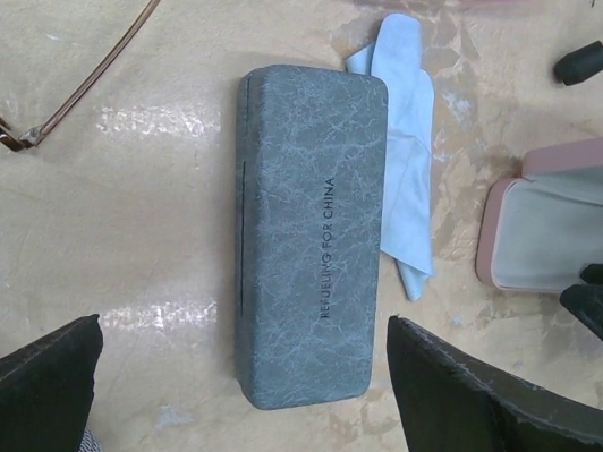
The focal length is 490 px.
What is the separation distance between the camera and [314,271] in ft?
0.75

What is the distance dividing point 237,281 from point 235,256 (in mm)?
13

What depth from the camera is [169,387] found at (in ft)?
0.79

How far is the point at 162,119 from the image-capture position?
227 mm

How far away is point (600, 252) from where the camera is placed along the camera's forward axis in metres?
0.36

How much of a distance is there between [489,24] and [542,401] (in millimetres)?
270

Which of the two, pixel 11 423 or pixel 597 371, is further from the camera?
pixel 597 371

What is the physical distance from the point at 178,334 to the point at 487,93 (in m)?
0.23

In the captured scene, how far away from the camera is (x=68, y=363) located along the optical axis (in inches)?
4.60

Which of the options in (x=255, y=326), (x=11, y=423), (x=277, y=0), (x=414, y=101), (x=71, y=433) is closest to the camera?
(x=11, y=423)

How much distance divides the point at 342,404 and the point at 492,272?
12.2cm

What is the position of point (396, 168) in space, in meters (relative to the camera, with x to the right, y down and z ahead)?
(0.048, -0.029, 0.256)

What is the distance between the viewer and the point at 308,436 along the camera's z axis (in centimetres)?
27.8

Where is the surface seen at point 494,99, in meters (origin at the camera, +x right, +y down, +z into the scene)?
(0.117, -0.077, 0.307)

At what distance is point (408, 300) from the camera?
0.973 feet

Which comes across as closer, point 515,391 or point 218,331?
point 515,391

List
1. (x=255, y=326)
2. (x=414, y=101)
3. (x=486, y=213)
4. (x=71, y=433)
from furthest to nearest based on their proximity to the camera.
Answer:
(x=486, y=213) → (x=414, y=101) → (x=255, y=326) → (x=71, y=433)

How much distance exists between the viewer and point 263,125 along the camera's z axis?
21.1 centimetres

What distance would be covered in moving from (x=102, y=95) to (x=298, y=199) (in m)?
0.10

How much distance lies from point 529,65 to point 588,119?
65 millimetres

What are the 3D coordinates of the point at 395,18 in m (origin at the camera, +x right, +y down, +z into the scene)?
(0.048, -0.108, 0.262)

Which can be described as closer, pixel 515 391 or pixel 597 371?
pixel 515 391

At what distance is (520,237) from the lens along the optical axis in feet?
1.07
